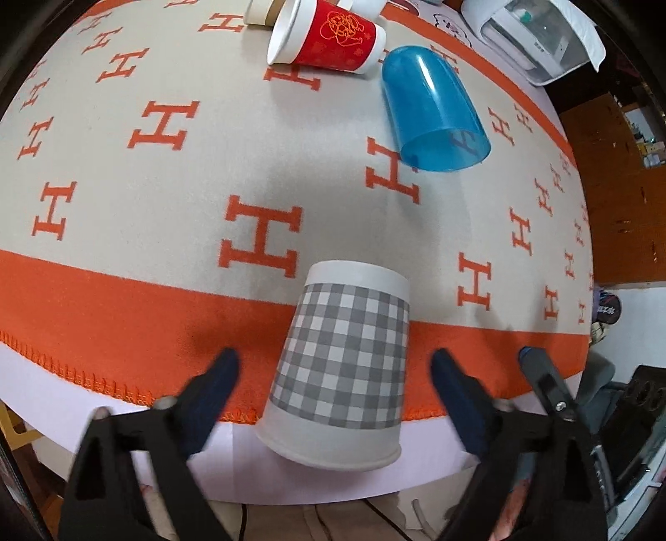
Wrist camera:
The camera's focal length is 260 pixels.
[request] I need the actual distance from the blue cup at pixel (x=433, y=112) to the checked cup at pixel (x=345, y=362), not the on-screen one. Measure in cm.
[reply] Roughly 15.5cm
[request] How far apart are the blanket at pixel (x=124, y=316) and the point at (x=221, y=364) in real space, point to point? Measure in cm.
[reply] Roughly 8.5cm
[request] Which has the larger distance to the camera, the checked cup at pixel (x=345, y=362) or the point at (x=411, y=211)?
[reply] The point at (x=411, y=211)
[request] depth of the point at (x=371, y=482)
Measure in cm.
[reply] Roughly 16.1cm
[request] Between the white cloth at pixel (x=233, y=470) and the point at (x=221, y=364), which is further from where the shot was taken?
[reply] The white cloth at pixel (x=233, y=470)
[request] What is the depth value of the blanket at pixel (x=124, y=316)? Measure in cm.
[reply] Roughly 11.6cm
[request] Looking at this photo, what's the depth of the blue cup at pixel (x=433, y=112)? Measure in cm.
[reply] Roughly 12.8cm
